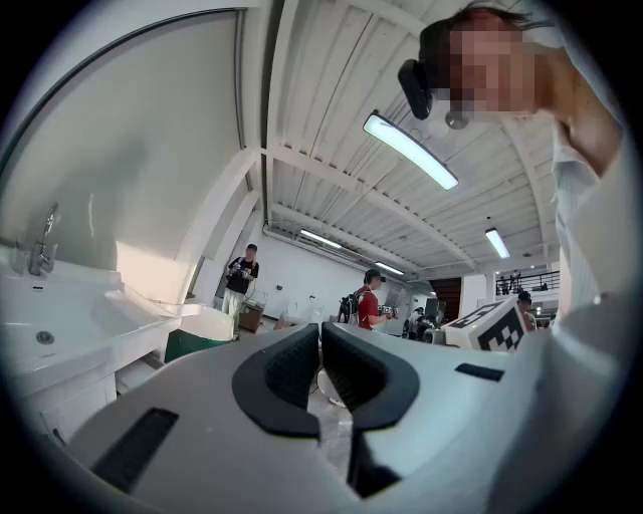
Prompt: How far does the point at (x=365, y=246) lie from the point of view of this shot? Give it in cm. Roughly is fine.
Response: 357 cm or so.

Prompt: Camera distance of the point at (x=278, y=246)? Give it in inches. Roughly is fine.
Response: 167 in or so.

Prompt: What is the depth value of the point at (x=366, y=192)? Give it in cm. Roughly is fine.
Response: About 190 cm.

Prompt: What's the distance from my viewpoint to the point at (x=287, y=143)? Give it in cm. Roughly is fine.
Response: Roughly 165 cm.

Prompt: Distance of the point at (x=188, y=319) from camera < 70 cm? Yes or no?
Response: no

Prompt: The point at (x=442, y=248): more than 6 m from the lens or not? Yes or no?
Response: no

